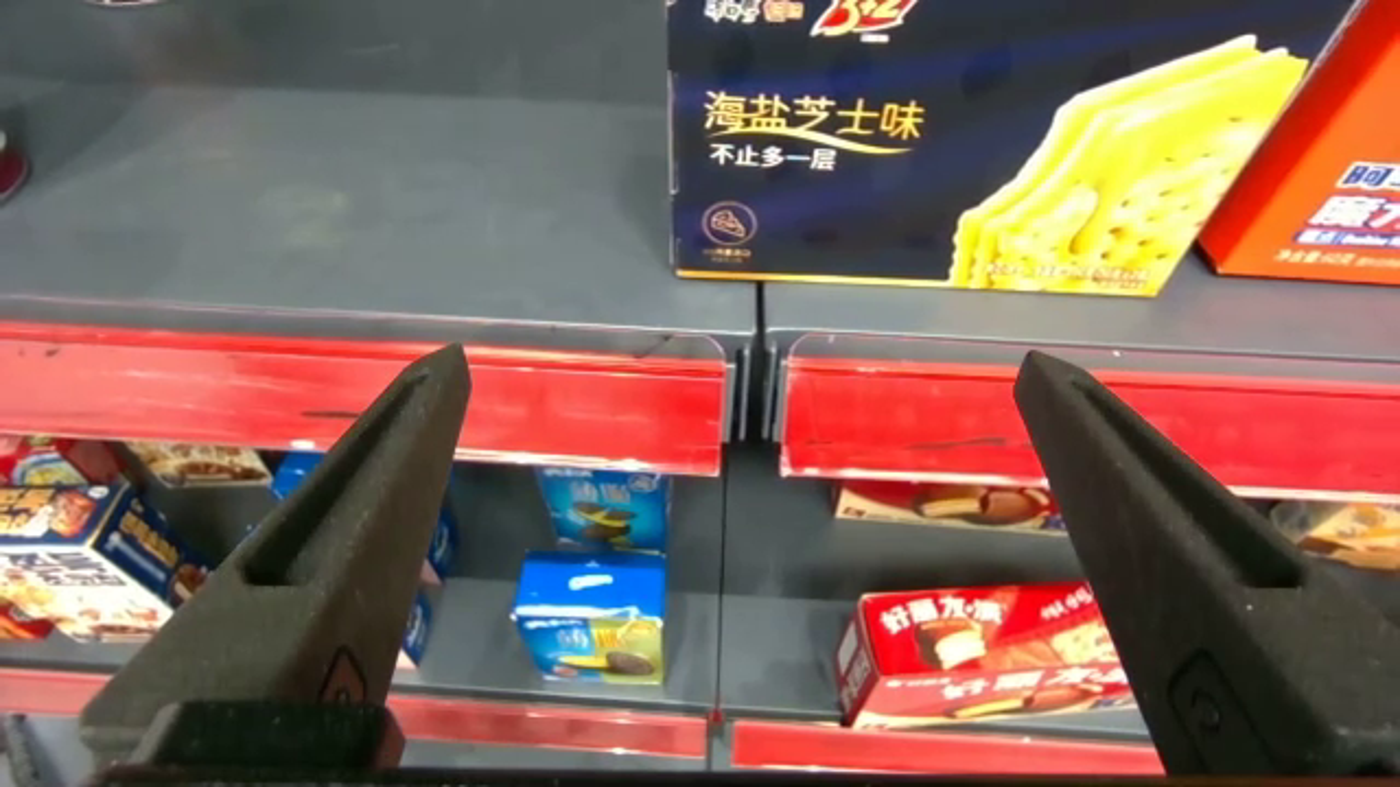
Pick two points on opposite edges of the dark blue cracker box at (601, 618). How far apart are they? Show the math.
True size: about 10.2 cm
Endpoints: (512, 618), (663, 618)
Size in the image = 663 - 512 = 151 px
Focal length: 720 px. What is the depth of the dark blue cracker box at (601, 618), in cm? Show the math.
Depth = focal length * true size / size in the image = 720 * 10.2 / 151 = 48.6 cm
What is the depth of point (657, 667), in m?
0.548
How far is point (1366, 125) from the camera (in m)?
0.199
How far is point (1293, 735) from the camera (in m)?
0.067
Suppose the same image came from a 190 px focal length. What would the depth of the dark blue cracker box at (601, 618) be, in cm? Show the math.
Depth = focal length * true size / size in the image = 190 * 10.2 / 151 = 12.8 cm
